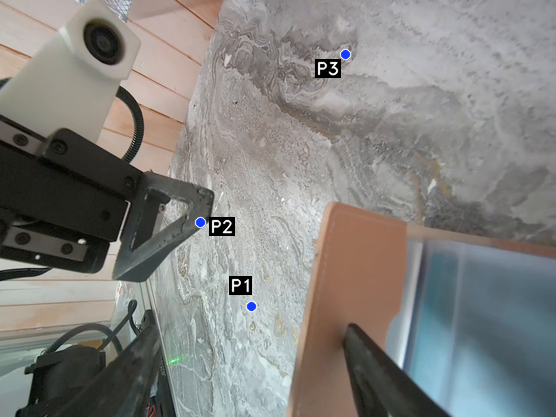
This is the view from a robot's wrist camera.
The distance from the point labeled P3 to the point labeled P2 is 0.178 metres.
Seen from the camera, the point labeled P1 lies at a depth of 0.223 metres.
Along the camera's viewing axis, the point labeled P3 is 0.192 metres out.
